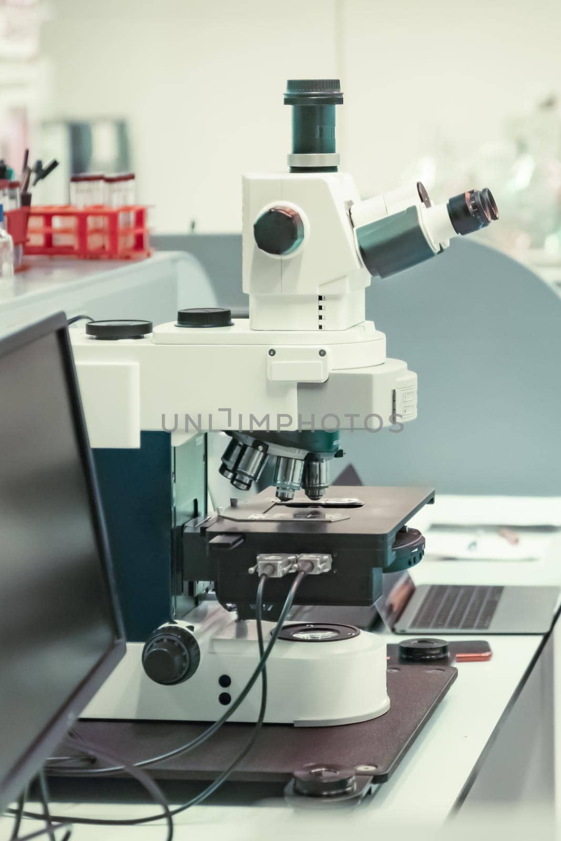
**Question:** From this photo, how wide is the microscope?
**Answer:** 0.33 meters

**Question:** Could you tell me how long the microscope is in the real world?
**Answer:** 0.61 meters

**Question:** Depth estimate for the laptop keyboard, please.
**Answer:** 2.08 meters

